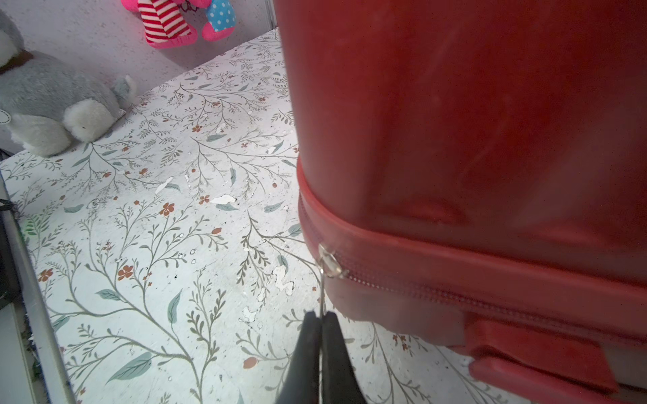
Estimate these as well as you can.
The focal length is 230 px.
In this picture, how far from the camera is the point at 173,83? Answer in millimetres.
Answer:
518
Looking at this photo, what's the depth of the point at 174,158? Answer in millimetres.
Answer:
349
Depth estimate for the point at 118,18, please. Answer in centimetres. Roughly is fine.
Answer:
49
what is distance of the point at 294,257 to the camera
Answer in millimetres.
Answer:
230
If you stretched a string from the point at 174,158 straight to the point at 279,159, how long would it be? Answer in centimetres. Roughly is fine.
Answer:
17
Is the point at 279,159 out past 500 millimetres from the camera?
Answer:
No
